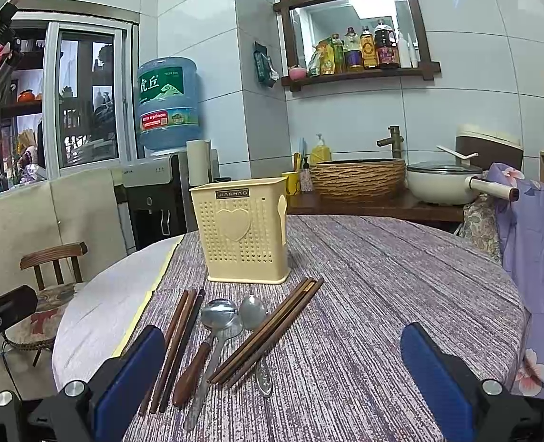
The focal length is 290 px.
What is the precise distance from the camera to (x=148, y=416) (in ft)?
0.632

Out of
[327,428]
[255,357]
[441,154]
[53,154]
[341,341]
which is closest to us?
[327,428]

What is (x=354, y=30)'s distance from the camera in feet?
3.695

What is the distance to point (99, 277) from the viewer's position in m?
0.531

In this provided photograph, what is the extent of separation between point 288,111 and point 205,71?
488 millimetres

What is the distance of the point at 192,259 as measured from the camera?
592 millimetres

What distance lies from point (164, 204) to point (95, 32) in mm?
908

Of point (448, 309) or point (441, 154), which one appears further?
point (441, 154)

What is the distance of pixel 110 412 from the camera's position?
0.060 meters

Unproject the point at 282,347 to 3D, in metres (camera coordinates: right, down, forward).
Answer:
(0.010, 0.131, 0.284)

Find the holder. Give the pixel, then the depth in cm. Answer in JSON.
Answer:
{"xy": [244, 232], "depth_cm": 43.2}

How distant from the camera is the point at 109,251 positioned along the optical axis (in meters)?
1.100

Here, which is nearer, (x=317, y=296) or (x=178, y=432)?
(x=178, y=432)

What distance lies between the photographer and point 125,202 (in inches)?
46.14

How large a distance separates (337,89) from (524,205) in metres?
1.001

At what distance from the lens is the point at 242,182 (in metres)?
0.482

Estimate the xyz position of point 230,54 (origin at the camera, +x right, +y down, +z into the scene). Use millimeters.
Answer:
(-178, -705, 1085)

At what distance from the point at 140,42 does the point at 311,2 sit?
887 millimetres
